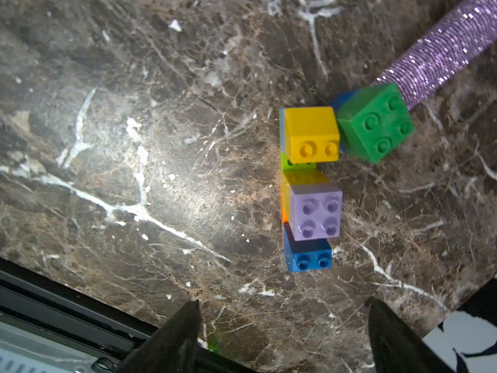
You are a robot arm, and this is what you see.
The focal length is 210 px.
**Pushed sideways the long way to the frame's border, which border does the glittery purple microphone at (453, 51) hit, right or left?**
left

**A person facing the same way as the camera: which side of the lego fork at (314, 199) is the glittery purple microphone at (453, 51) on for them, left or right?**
right

